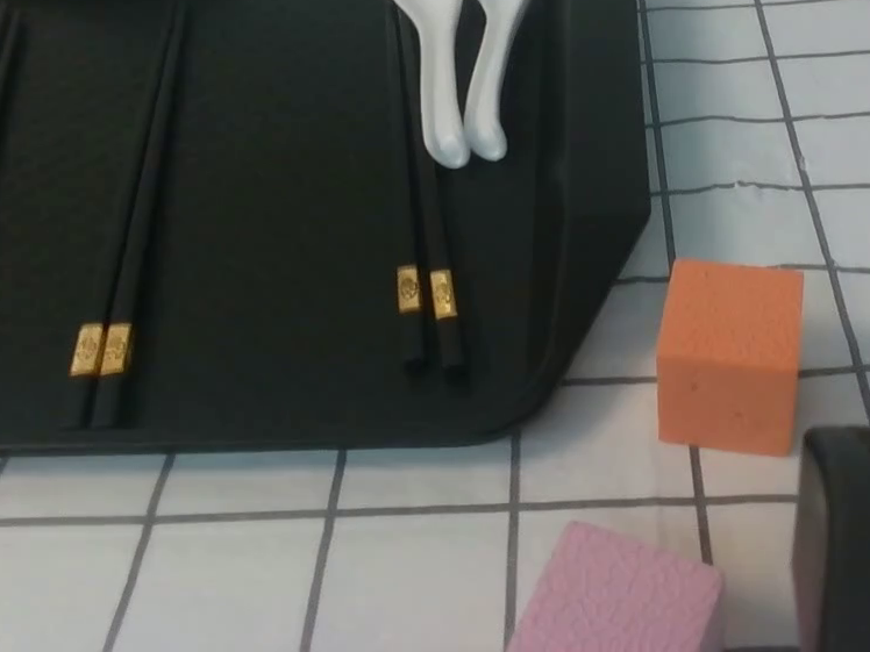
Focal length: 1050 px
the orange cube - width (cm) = 3.4
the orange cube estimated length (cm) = 4.9
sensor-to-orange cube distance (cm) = 26.0
